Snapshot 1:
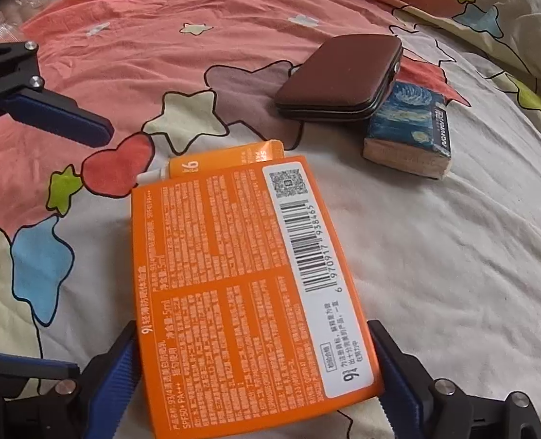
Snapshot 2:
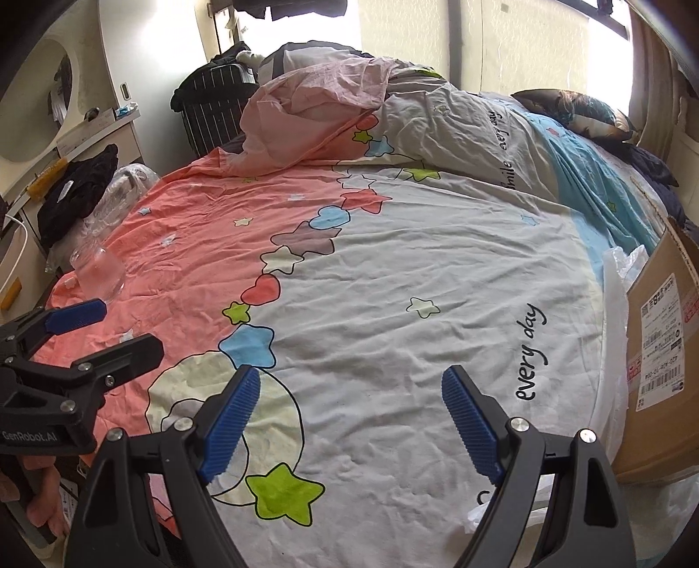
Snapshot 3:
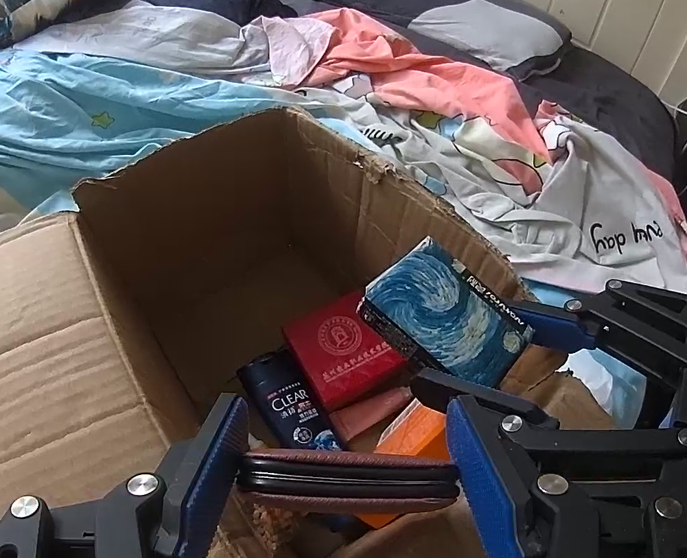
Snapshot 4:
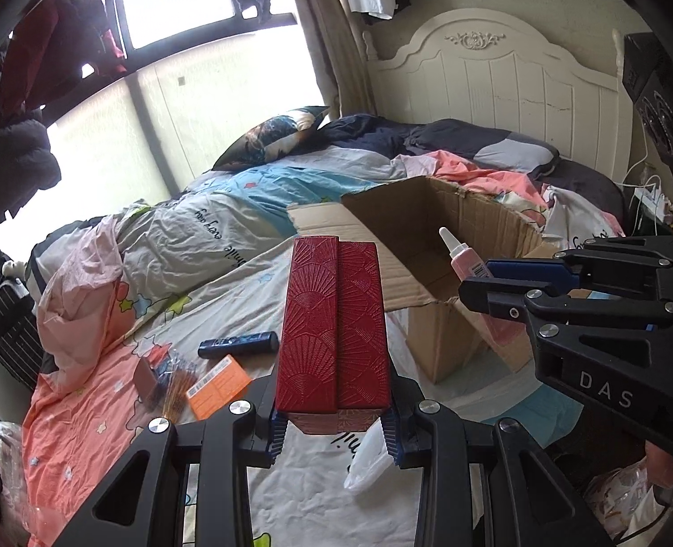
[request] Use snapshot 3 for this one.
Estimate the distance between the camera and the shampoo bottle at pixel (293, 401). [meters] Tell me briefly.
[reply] Looks like 0.277 m.
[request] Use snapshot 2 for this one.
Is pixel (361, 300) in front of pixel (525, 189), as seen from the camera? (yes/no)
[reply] Yes.
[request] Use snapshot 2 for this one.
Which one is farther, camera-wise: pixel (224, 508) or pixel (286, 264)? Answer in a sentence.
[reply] Pixel (286, 264) is further away.
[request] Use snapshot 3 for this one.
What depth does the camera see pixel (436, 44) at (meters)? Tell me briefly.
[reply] Roughly 0.680 m.
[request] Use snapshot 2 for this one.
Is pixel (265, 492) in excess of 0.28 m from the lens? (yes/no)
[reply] No.
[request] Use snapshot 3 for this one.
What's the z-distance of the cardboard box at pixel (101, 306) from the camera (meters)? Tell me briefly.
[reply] Around 0.173 m.
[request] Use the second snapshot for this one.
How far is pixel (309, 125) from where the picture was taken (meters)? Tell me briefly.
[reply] Close to 0.463 m.
